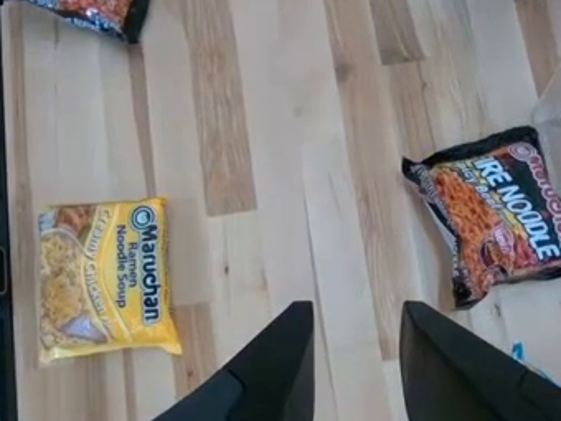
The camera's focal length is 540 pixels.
A string stretched from point (x=146, y=94) to point (x=461, y=217) would measure 12.3 inches.
Point (x=461, y=217) appears at a camera distance of 16.0 inches.
From the lens, point (x=461, y=187) is about 16.5 inches away.
Of the pair point (x=256, y=377) and point (x=327, y=197), the one farther out is point (x=327, y=197).
The depth at point (x=146, y=94) is 20.5 inches.
Point (x=167, y=103) sits 20.3 inches from the camera.
The camera sees point (x=207, y=349) at a depth of 18.0 inches.
